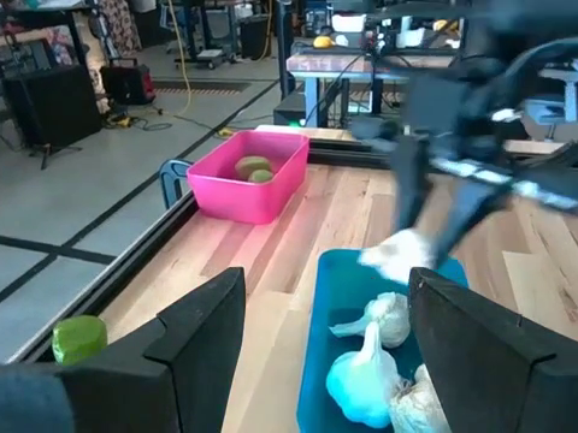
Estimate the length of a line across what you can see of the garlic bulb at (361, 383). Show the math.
Actual span: about 5.1 cm
Opposite edges: (333, 396), (396, 367)
Span in the image = sqrt((396 - 333)^2 + (396 - 367)^2) = 69 px
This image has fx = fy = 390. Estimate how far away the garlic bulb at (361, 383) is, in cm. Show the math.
Depth = focal length * actual span / span in the image = 390 * 5.1 / 69 = 28.8 cm
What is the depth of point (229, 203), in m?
0.521
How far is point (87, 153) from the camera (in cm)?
319.8
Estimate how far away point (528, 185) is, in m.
0.243
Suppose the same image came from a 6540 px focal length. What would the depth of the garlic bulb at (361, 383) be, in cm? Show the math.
Depth = focal length * actual span / span in the image = 6540 * 5.1 / 69 = 483.4 cm
